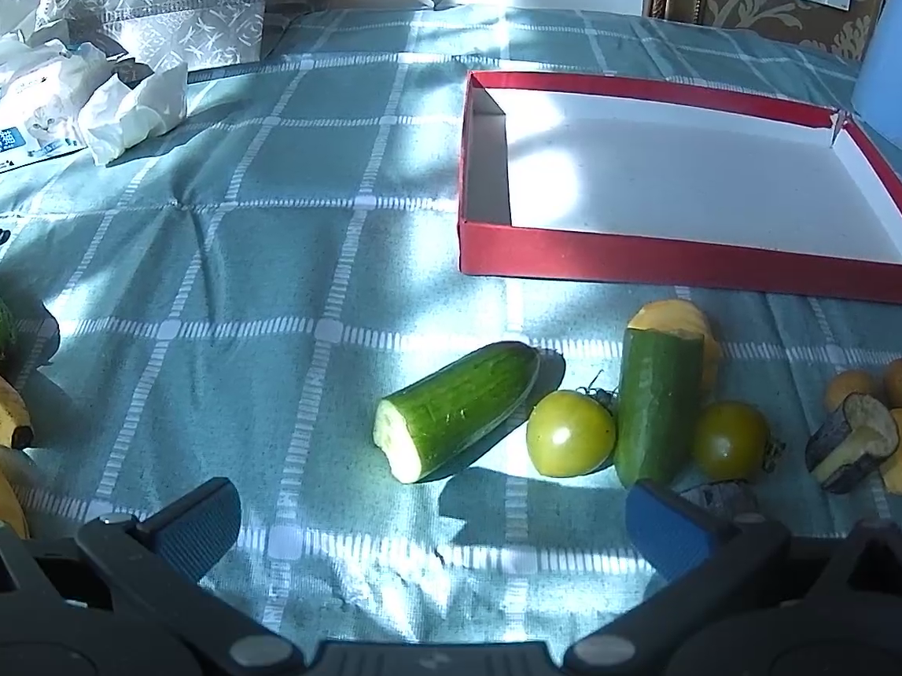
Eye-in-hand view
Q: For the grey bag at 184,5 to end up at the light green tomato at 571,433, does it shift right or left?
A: Right
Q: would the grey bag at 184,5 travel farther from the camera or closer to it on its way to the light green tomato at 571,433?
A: Closer
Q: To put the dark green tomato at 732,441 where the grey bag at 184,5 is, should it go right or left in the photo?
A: Left
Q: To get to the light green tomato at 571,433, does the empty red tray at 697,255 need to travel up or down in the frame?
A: Down
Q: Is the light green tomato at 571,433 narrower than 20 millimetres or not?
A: No
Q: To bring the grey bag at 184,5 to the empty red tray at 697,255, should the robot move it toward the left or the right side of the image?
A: Right
